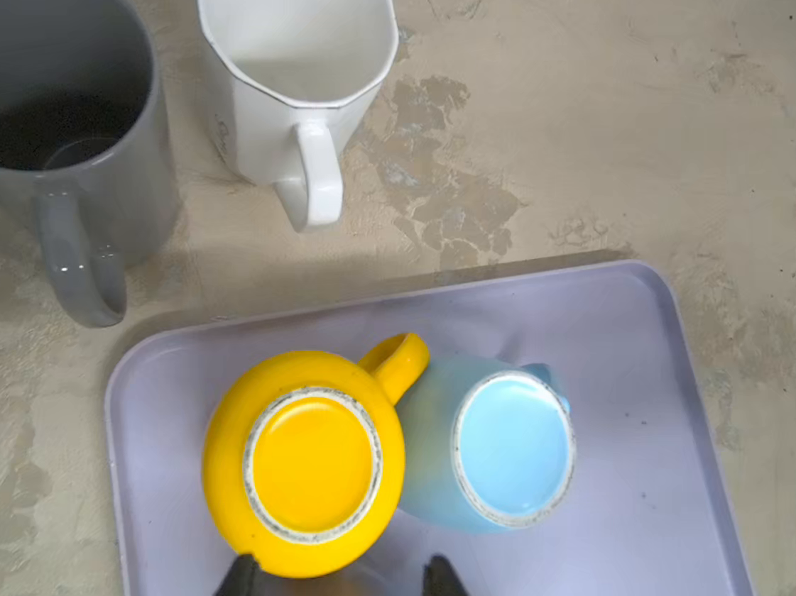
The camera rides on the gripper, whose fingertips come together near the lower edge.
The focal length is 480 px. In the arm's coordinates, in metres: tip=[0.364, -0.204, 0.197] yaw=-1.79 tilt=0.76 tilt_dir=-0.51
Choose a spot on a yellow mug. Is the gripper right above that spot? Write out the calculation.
Yellow mug: pixel (312, 465)
Going straight down, the gripper lands at: (294, 525)
Gap right in the picture ≈ 0.006 m
Gap up in the picture ≈ 0.019 m
Picture right, in the arm's axes = (cos(yaw), sin(yaw)) = (cos(-1.79), sin(-1.79)) = (-0.217, -0.976)
Picture up, in the arm's axes = (-sin(yaw), cos(yaw)) = (0.976, -0.217)
Move = gap right * picture right + gap up * picture up = 0.006 * (-0.217, -0.976) + 0.019 * (0.976, -0.217) = (0.017, -0.010) m
Target = tip + move = (0.364, -0.204) + (0.017, -0.010) = (0.381, -0.214) m
Distance to move = sqrt(0.017^2 + (-0.010)^2) = 0.01972 m
Lined up (within 0.02 m)? 0.01972 < 0.02, so yes
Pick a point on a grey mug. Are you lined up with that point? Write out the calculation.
Grey mug: pixel (29, 71)
Going straight down, the gripper lands at: (294, 525)
Gap right in the picture ≈ -0.117 m
Gap up in the picture ≈ 0.174 m
Picture right, in the arm's axes = (cos(yaw), sin(yaw)) = (cos(-1.79), sin(-1.79)) = (-0.217, -0.976)
Picture up, in the arm's axes = (-sin(yaw), cos(yaw)) = (0.976, -0.217)
Move = gap right * picture right + gap up * picture up = -0.117 * (-0.217, -0.976) + 0.174 * (0.976, -0.217) = (0.195, 0.076) m
Target = tip + move = (0.364, -0.204) + (0.195, 0.076) = (0.559, -0.128) m
Distance to move = sqrt(0.195^2 + 0.076^2) = 0.209 m
Lined up (within 0.02 m)? 0.209 >= 0.02, so no
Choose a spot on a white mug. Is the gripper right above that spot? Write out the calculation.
White mug: pixel (293, 32)
Going straight down, the gripper lands at: (294, 525)
Gap right in the picture ≈ -0.003 m
Gap up in the picture ≈ 0.212 m
Picture right, in the arm's axes = (cos(yaw), sin(yaw)) = (cos(-1.79), sin(-1.79)) = (-0.217, -0.976)
Picture up, in the arm's axes = (-sin(yaw), cos(yaw)) = (0.976, -0.217)
Move = gap right * picture right + gap up * picture up = -0.003 * (-0.217, -0.976) + 0.212 * (0.976, -0.217) = (0.208, -0.043) m
Target = tip + move = (0.364, -0.204) + (0.208, -0.043) = (0.572, -0.247) m
Distance to move = sqrt(0.208^2 + (-0.043)^2) = 0.212 m
Lined up (within 0.02 m)? 0.212 >= 0.02, so no
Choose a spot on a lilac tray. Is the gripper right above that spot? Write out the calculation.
Lilac tray: pixel (662, 490)
Going straight down, the gripper lands at: (294, 525)
Gap right in the picture ≈ 0.270 m
Gap up in the picture ≈ -0.005 m (measured parallel to the ground, though from here the point appears above the landing spot)
Picture right, in the arm's axes = (cos(yaw), sin(yaw)) = (cos(-1.79), sin(-1.79)) = (-0.217, -0.976)
Picture up, in the arm's axes = (-sin(yaw), cos(yaw)) = (0.976, -0.217)
Move = gap right * picture right + gap up * picture up = 0.270 * (-0.217, -0.976) + (-0.005) * (0.976, -0.217) = (-0.063, -0.262) m
Target = tip + move = (0.364, -0.204) + (-0.063, -0.262) = (0.301, -0.466) m
Distance to move = sqrt((-0.063)^2 + (-0.262)^2) = 0.269 m
Lined up (within 0.02 m)? 0.269 >= 0.02, so no
